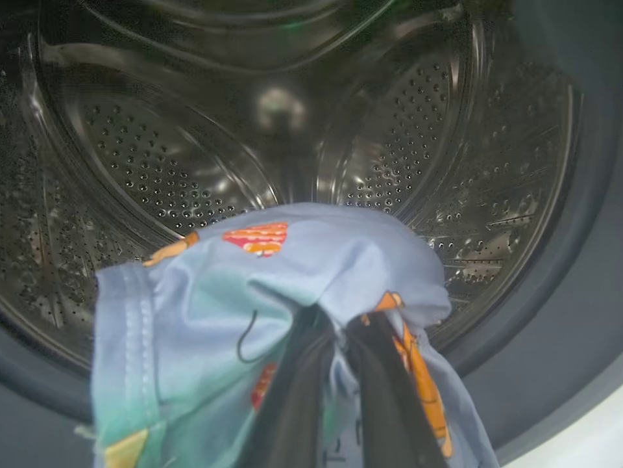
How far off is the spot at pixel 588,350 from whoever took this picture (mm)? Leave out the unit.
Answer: 138
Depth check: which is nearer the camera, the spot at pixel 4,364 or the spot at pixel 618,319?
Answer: spot at pixel 618,319
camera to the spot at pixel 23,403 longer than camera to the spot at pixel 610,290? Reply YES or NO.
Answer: YES.
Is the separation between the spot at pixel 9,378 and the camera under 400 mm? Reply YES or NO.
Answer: YES.
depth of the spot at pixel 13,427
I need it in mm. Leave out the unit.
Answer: 155
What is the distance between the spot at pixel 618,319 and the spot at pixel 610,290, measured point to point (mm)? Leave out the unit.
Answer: 13
